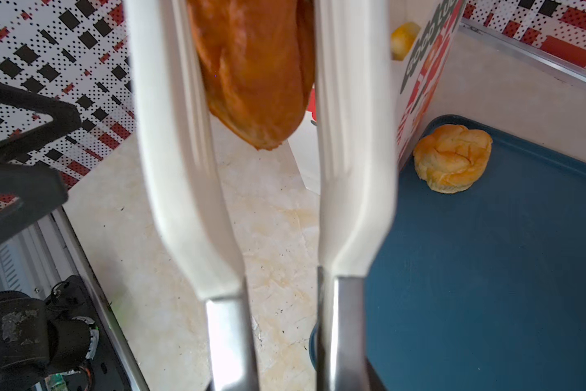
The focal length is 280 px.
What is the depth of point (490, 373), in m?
0.30
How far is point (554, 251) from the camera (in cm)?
32.4
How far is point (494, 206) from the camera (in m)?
0.35
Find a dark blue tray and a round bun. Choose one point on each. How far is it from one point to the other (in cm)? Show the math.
Dark blue tray: pixel (511, 270), depth ~ 32.6 cm
Round bun: pixel (453, 152), depth ~ 34.7 cm
Difference in the image plane ~ 14.4 cm
Depth difference = 34.7 - 32.6 = 2.1 cm
Distance = sqrt(difference in the image plane**2 + depth difference**2) = sqrt(14.4**2 + 2.1**2) = 14.6 cm
